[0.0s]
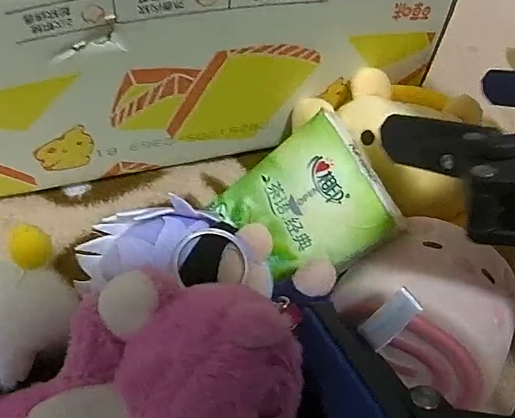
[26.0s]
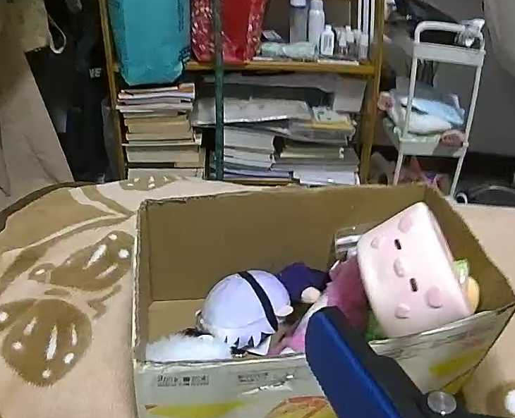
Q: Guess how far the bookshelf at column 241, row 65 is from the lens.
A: 102.4 cm.
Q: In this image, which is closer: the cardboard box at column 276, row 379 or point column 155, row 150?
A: The cardboard box at column 276, row 379.
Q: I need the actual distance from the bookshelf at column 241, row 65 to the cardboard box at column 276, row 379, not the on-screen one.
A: 91.6 cm.
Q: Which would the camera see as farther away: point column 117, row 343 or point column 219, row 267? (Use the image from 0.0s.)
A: Point column 219, row 267.
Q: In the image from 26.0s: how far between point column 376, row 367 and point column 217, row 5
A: 96.2 cm.
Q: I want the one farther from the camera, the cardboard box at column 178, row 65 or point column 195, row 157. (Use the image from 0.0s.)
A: Point column 195, row 157.
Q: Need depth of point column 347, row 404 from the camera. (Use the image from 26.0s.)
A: 9.4 cm.
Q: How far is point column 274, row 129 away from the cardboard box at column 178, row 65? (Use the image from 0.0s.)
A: 7.1 cm.
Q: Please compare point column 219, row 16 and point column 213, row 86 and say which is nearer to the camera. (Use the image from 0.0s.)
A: Point column 219, row 16.
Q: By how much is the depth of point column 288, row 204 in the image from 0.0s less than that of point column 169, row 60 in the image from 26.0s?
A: 81.5 cm.
